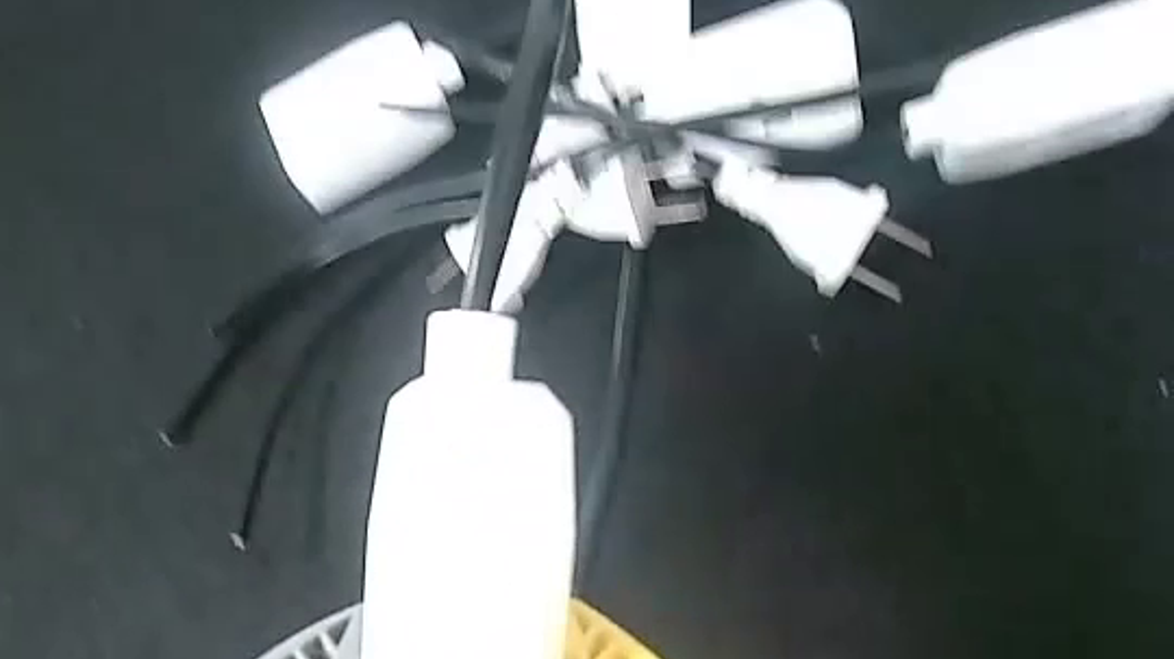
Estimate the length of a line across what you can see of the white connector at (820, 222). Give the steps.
Actual span ≈ 2.3 cm
Opposite edges: (811, 276), (828, 180)
Apparent span = √((828 - 811)² + (276 - 180)²) = 97 px
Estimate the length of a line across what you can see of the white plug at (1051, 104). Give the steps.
Actual span ≈ 3.1 cm
Opposite edges: (1027, 30), (1069, 156)
Apparent span = √((1069 - 1027)² + (156 - 30)²) = 133 px
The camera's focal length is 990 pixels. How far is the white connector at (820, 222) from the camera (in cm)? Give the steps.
Depth = focal length × actual span / apparent span = 990 × 2.3 / 97 = 23.5 cm
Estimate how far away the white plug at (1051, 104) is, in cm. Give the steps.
Depth = focal length × actual span / apparent span = 990 × 3.1 / 133 = 23.1 cm
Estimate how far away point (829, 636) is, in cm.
22.8
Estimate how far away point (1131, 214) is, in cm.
23.1
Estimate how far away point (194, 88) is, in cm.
31.4
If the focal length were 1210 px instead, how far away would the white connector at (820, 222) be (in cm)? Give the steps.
Depth = focal length × actual span / apparent span = 1210 × 2.3 / 97 = 28.7 cm
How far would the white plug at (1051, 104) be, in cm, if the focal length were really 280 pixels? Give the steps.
Depth = focal length × actual span / apparent span = 280 × 3.1 / 133 = 6.5 cm
